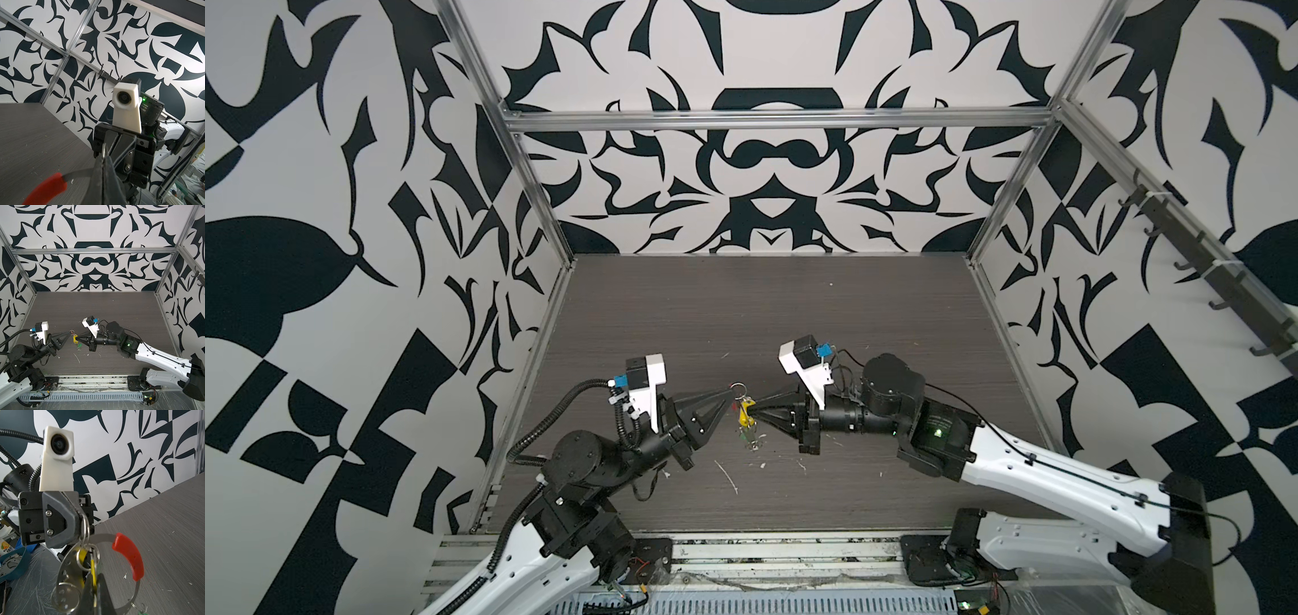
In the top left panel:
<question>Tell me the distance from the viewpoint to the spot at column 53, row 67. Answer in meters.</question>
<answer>~0.877 m</answer>
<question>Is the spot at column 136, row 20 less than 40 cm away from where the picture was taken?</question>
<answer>no</answer>
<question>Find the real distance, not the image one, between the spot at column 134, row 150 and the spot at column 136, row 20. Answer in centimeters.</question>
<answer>~86.0 cm</answer>
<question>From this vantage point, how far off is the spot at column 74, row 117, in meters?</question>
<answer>~0.892 m</answer>
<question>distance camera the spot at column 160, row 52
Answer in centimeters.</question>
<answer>~72.7 cm</answer>
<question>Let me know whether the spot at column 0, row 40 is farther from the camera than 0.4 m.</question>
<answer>yes</answer>
